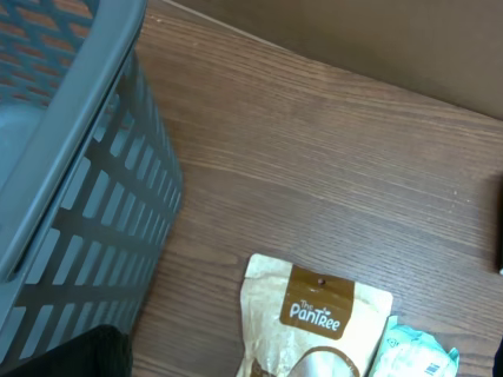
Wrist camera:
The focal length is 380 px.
Viewing this image upside down (turned, not mirrored), which side of the Pantree pouch near (x=315, y=313) is the teal pack near (x=415, y=369) on, left or right?
[A] right
[B] left
B
If the robot pushed the teal pack near (x=415, y=369) sideways toward the Pantree pouch near (x=315, y=313), would it push to the left or right, as seen by the camera?
[A] right
[B] left
B
